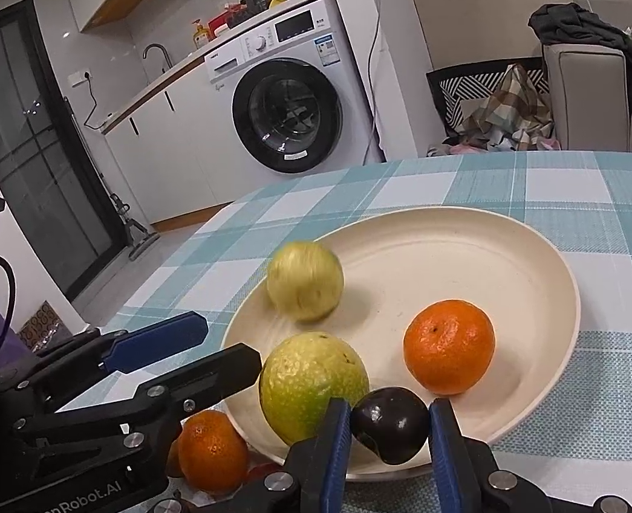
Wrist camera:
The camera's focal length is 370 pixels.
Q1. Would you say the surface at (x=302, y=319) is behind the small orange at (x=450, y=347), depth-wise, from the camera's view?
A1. Yes

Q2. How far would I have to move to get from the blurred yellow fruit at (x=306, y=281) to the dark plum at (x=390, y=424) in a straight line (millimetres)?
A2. Just about 117 mm.

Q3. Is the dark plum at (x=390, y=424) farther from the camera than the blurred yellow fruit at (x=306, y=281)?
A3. No

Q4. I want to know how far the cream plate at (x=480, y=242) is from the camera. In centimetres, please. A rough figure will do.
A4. 22 cm.

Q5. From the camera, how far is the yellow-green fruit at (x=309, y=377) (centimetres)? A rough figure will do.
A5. Somewhere near 13 cm.

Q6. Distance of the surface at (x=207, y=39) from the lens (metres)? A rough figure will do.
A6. I'd estimate 1.78 m.

